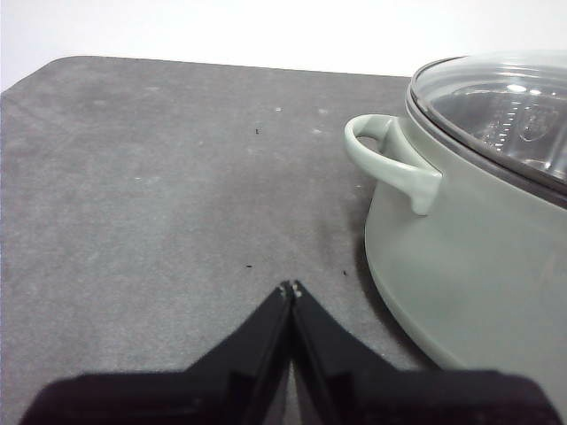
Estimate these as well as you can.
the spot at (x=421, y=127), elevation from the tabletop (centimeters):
13.2
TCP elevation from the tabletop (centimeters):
11.4
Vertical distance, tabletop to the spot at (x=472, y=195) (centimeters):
12.2
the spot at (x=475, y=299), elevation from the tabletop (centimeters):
7.4
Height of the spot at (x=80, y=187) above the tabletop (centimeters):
0.0
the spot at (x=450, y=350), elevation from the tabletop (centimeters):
3.6
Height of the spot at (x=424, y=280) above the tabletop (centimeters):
6.4
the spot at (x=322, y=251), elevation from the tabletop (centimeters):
0.0
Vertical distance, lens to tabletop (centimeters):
21.2
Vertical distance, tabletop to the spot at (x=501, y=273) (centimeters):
9.5
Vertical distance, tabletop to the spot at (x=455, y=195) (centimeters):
11.8
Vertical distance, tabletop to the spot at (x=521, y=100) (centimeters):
11.7
